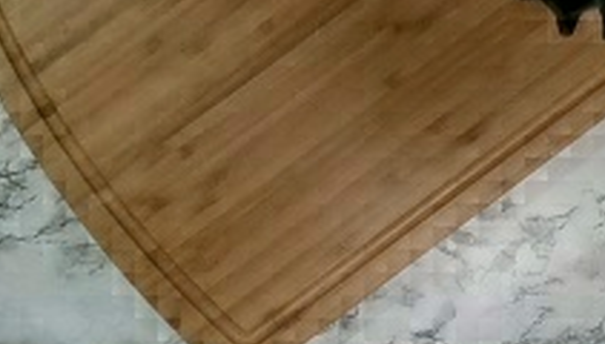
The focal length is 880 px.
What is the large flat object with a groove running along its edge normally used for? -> It is normally used as a surface for cutting and chopping food.
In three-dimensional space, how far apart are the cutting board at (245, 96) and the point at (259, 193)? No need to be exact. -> Approx. 5 centimeters
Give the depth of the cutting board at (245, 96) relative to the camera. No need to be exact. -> Approx. 50 centimeters
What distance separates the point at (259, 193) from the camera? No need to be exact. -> Approx. 50 centimeters
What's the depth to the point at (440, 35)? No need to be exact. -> Approx. 48 centimeters
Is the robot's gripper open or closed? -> It can't be told, because only a small dark part is visible at the top right edge.
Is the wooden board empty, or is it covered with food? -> Empty of food
